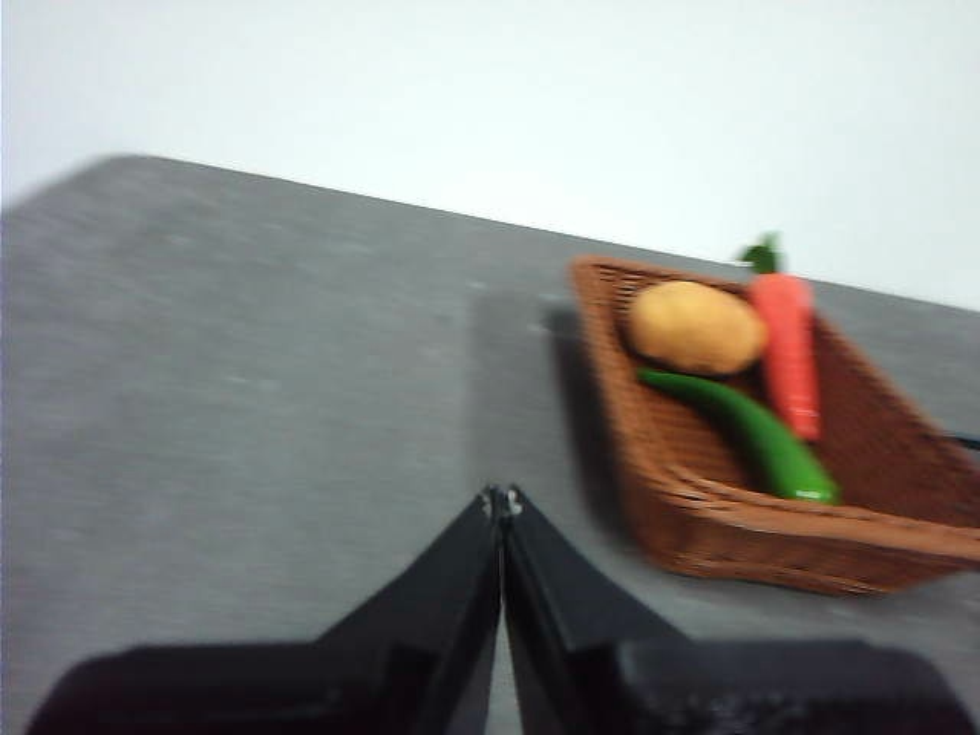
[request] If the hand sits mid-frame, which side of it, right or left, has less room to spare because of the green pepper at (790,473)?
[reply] Right.
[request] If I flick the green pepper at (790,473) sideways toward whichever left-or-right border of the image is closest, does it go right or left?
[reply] Right.
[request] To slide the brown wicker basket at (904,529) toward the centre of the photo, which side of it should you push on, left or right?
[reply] Right.
